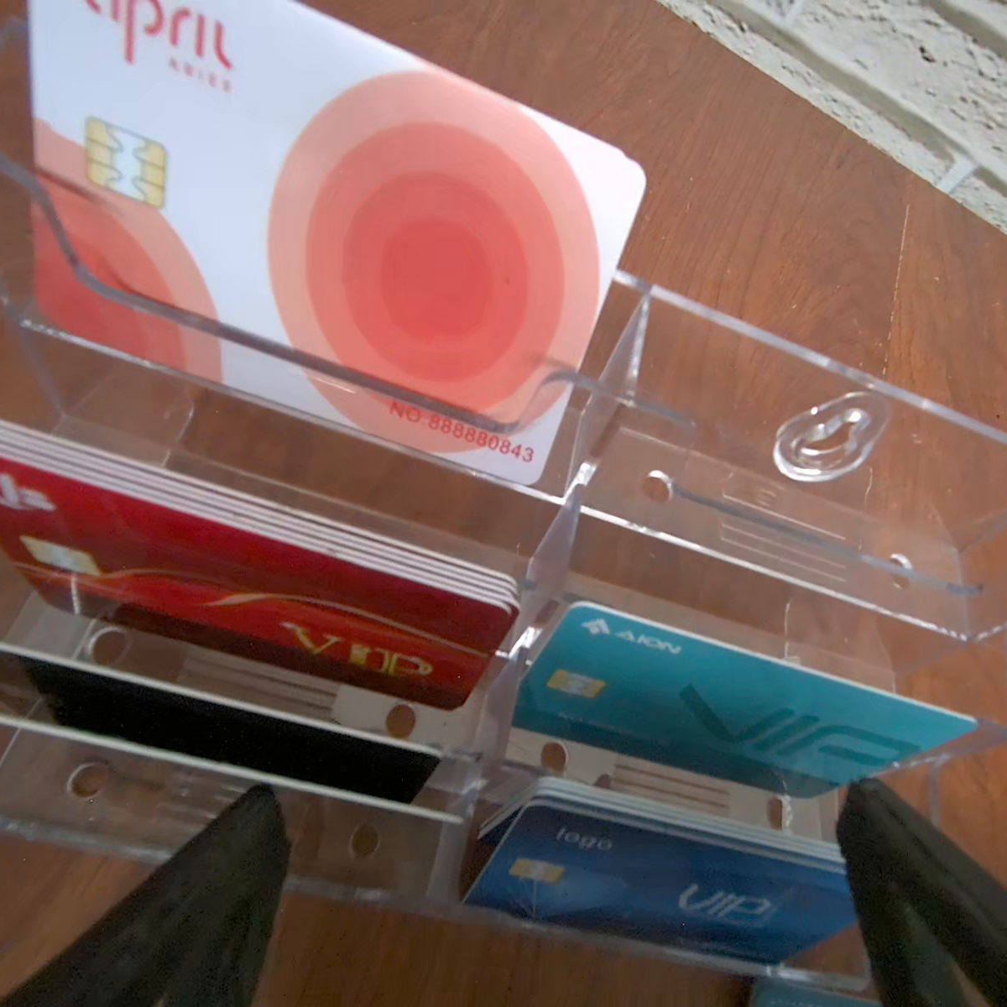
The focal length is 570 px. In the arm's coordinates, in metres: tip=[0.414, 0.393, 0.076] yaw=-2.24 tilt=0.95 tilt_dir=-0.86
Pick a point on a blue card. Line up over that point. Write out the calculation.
Blue card: pixel (660, 883)
Where the gripper would land: (538, 812)
Gap right in the picture ≈ 0.033 m
Gap up in the picture ≈ -0.014 m
Picture right, in the arm's axes = (cos(yaw), sin(yaw)) = (cos(-2.24), sin(-2.24)) = (-0.620, -0.784)
Picture up, in the arm's axes = (-sin(yaw), cos(yaw)) = (0.784, -0.620)
Move = gap right × picture right + gap up × picture up = 0.033 × (-0.620, -0.784) + (-0.014) × (0.784, -0.620) = (-0.031, -0.017) m
New position = tip + move = (0.414, 0.393) + (-0.031, -0.017) = (0.383, 0.376) m
Distance to move = √((-0.031)² + (-0.017)²) = 0.035 m
Lined up already (within 0.02 m)? 0.035 ≥ 0.02, so no
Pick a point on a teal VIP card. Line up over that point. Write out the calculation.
Teal VIP card: pixel (632, 686)
Where the gripper would land: (538, 812)
Gap right in the picture ≈ 0.017 m
Gap up in the picture ≈ 0.021 m
Picture right, in the arm's axes = (cos(yaw), sin(yaw)) = (cos(-2.24), sin(-2.24)) = (-0.620, -0.784)
Picture up, in the arm's axes = (-sin(yaw), cos(yaw)) = (0.784, -0.620)
Move = gap right × picture right + gap up × picture up = 0.017 × (-0.620, -0.784) + 0.021 × (0.784, -0.620) = (0.006, -0.026) m
New position = tip + move = (0.414, 0.393) + (0.006, -0.026) = (0.420, 0.367) m
Distance to move = √(0.006² + (-0.026)²) = 0.027 m
Lined up already (within 0.02 m)? 0.027 ≥ 0.02, so no
